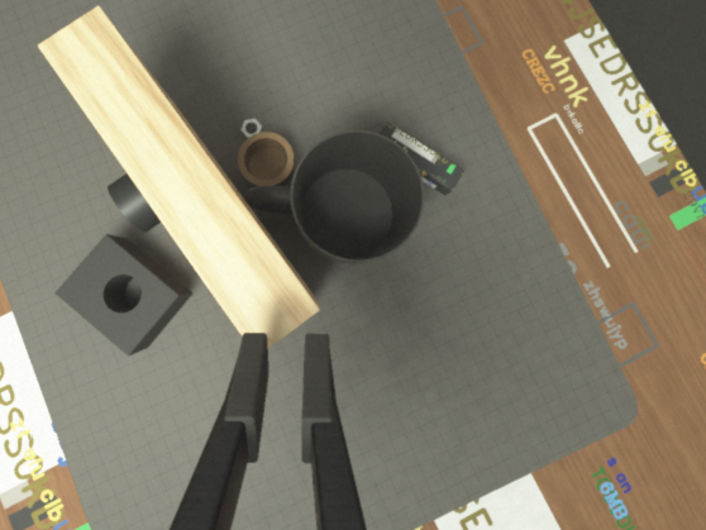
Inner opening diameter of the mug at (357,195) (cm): 7.0
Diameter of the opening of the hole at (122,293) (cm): 2.4
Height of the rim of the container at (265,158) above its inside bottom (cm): 1.8
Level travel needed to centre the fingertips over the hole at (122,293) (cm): 10.8
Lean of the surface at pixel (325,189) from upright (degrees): 90
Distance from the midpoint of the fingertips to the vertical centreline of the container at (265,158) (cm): 10.9
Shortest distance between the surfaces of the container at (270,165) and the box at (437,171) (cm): 5.6
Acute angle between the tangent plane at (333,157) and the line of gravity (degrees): 3
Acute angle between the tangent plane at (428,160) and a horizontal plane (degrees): 0
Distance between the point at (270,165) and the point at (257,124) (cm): 3.0
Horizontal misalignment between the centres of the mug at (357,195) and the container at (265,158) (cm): 6.4
